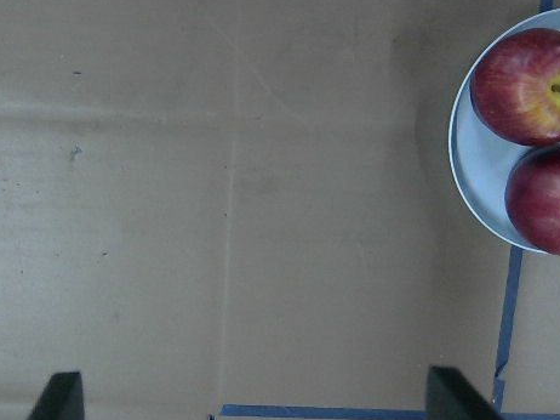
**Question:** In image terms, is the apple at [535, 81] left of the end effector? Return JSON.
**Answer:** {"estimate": false}

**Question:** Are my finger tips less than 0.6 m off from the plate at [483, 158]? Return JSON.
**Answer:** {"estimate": true}

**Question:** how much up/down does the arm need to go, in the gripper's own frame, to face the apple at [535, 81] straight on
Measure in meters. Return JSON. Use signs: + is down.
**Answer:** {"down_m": -0.100}

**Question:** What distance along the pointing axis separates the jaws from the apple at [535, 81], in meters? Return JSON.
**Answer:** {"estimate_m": 0.213}

